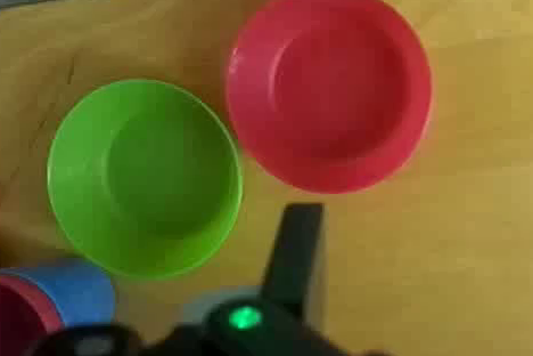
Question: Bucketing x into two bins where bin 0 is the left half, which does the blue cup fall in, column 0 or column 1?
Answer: column 0

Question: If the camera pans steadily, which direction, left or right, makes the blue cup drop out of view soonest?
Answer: right

